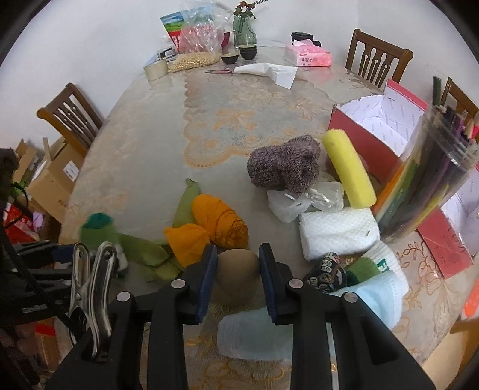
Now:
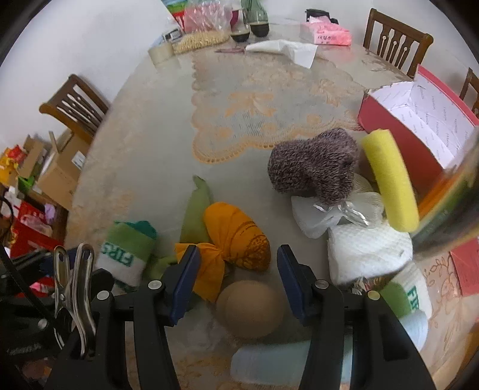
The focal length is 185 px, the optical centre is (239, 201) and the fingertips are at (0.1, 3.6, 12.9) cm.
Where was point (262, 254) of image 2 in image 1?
[243, 233]
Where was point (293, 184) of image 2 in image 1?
[267, 178]
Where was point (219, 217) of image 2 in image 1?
[207, 203]
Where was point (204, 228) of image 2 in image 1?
[192, 214]
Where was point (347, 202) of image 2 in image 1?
[312, 189]
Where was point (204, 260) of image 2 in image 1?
[191, 236]
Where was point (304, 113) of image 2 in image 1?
[281, 127]
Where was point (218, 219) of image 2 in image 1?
[206, 205]
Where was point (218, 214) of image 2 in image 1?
[206, 201]
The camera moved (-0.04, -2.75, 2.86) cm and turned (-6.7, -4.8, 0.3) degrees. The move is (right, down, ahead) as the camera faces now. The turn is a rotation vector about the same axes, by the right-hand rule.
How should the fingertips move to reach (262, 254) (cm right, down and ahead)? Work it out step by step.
Same point in image 1: (243, 233)
Lens distortion: small
Corrected for the turn = (243, 233) rotated by (6.7, 4.8, -0.3) degrees = (259, 211)
Shift in y = 211 - 254 = -43 px
Pixels from centre = 211 - 201 = 10 px
Depth = (focal length * move down - pixels from centre * move ahead) / shift = (185 * (-2.75) - 10 * 2.86) / (-43) = (-508.75 - 28.6) / (-43) = -537.35 / (-43) = 12.5 cm
Right of the camera = (x - centre x) * depth / focal length = (262 - 239) * 12.5 / 185 = 1.6 cm
Down from the camera = (y - centre y) * depth / focal length = (254 - 201) * 12.5 / 185 = 3.6 cm
Offset = (right, down, depth) - fingertips = (1.6, 3.6, 12.5) - (0.1, 3.6, 12.9) = (1.5, 0.0, -0.4) cm
Between the fingers? yes
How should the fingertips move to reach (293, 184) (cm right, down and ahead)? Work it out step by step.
Same point in image 1: (267, 178)
Lens distortion: small
Corrected for the turn = (267, 178) rotated by (6.7, 4.8, -0.3) degrees = (284, 155)
Shift in y = 155 - 184 = -29 px
Pixels from centre = 155 - 201 = -46 px
Depth = (focal length * move down - pixels from centre * move ahead) / shift = (185 * (-2.75) - (-46) * 2.86) / (-29) = (-508.75 - (-131.56)) / (-29) = -377.19 / (-29) = 13.0 cm
Right of the camera = (x - centre x) * depth / focal length = (293 - 239) * 13.0 / 185 = 3.8 cm
Down from the camera = (y - centre y) * depth / focal length = (184 - 201) * 13.0 / 185 = -1.2 cm
Offset = (right, down, depth) - fingertips = (3.8, -1.2, 13.0) - (0.1, 3.6, 12.9) = (3.7, -4.8, 0.1) cm
Between the fingers? no
